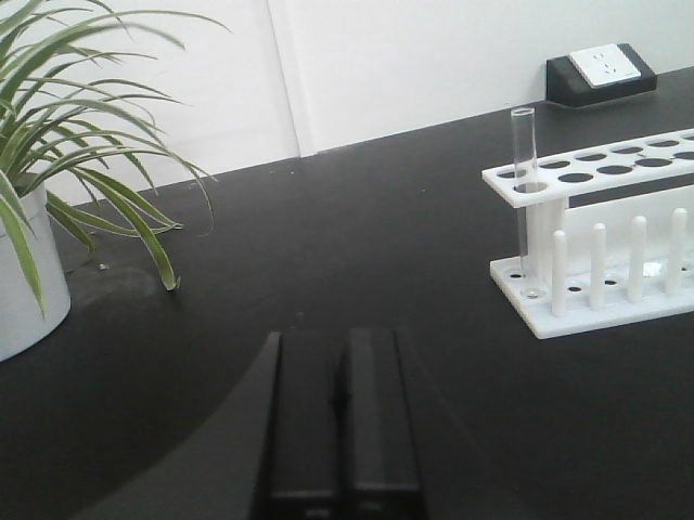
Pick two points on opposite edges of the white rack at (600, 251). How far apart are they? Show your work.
Physical size ≈ 14.2 cm
Edge pixels: (582, 149), (614, 324)
Apparent size = √((614 - 582)² + (324 - 149)²) = 178 px
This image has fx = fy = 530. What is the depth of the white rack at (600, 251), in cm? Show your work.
Distance = focal length · physical size / apparent size = 530 · 14.2 / 178 = 42.3 cm
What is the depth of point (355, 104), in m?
0.89
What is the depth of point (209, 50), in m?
0.81
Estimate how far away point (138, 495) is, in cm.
6.5
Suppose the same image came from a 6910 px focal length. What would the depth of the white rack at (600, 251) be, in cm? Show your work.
Distance = focal length · physical size / apparent size = 6910 · 14.2 / 178 = 551.2 cm
